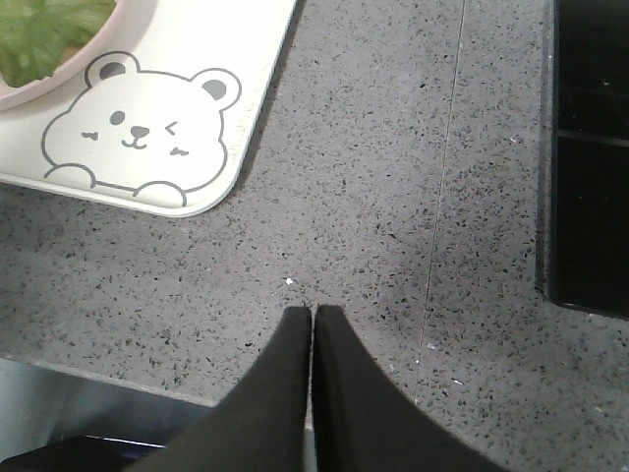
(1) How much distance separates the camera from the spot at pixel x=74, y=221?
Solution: The spot at pixel x=74, y=221 appears at a camera distance of 27.3cm.
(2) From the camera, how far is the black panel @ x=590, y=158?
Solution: By my estimate, the black panel @ x=590, y=158 is 27.3cm from the camera.
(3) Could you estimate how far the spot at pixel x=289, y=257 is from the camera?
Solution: From where the picture was taken, the spot at pixel x=289, y=257 is about 26.0cm away.
